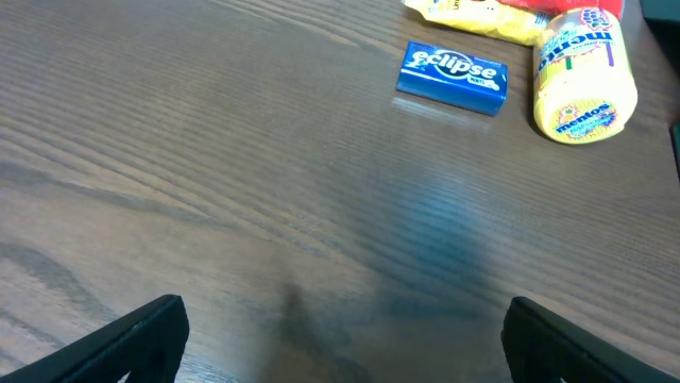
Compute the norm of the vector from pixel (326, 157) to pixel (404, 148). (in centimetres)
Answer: 5.4
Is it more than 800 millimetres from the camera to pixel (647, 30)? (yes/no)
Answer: no
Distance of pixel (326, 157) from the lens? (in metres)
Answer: 0.226
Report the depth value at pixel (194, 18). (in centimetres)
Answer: 28.4
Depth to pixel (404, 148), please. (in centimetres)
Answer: 23.5
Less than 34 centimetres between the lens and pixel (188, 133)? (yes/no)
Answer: yes
